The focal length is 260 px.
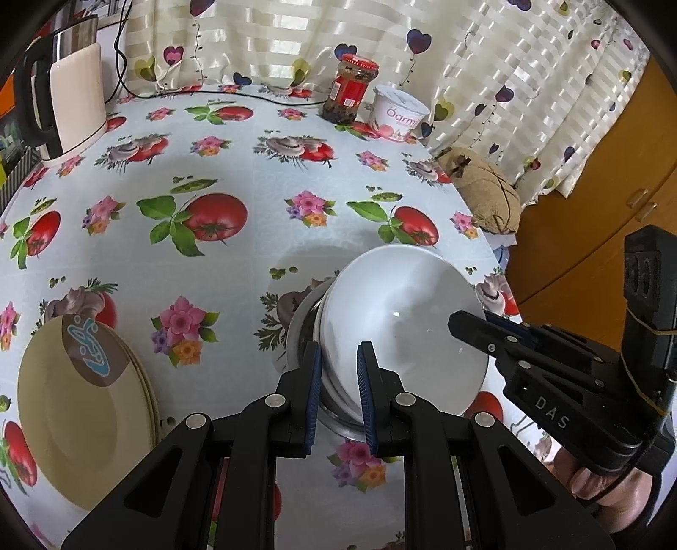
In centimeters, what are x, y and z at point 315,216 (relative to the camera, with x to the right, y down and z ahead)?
(-2.2, -7.3, 27.5)

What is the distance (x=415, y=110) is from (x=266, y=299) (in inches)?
16.37

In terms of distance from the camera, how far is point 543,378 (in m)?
0.080

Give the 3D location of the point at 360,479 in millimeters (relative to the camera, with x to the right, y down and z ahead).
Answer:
(19, 153, 161)

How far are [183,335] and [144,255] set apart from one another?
0.089 m

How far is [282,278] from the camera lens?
0.227m

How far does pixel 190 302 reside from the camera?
18.9 cm

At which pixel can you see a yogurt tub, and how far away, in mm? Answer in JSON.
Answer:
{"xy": [400, 112], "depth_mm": 382}

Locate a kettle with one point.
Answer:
[64,98]

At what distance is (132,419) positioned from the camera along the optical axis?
10.9cm

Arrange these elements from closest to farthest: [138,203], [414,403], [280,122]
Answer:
[414,403] → [138,203] → [280,122]

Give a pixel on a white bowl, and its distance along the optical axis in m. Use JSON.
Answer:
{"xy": [406, 322], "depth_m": 0.176}

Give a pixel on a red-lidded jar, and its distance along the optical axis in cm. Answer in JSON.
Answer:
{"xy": [354, 88], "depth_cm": 34.7}

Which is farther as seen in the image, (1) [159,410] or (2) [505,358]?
(1) [159,410]

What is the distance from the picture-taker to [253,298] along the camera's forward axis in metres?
0.209

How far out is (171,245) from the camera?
206 mm

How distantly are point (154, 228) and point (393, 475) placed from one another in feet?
1.024

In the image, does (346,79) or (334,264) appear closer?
(334,264)

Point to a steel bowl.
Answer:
(302, 334)

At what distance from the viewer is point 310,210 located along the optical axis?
27.7cm

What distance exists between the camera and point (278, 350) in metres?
0.195

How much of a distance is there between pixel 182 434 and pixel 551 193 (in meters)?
1.110
